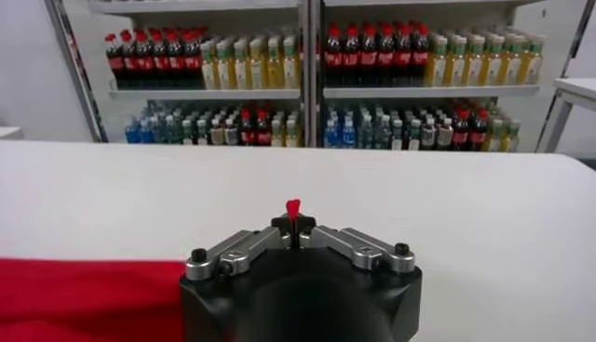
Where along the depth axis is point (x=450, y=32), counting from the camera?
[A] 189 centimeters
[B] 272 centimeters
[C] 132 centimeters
[C]
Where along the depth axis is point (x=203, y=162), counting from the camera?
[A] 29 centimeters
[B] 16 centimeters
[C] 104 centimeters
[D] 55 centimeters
[D]
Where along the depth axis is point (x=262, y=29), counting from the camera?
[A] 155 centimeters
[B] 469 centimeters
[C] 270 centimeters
[A]
